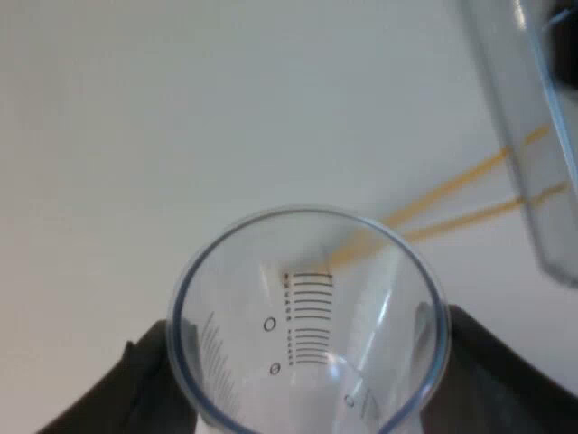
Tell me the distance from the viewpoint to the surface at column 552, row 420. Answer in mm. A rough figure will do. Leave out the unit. 73
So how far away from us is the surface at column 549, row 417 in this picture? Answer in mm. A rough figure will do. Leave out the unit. 75
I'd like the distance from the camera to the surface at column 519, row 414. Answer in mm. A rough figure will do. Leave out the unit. 75
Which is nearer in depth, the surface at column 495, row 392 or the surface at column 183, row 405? surface at column 495, row 392
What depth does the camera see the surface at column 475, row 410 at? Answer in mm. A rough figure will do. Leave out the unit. 87
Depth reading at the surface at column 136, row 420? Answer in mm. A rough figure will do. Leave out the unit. 79
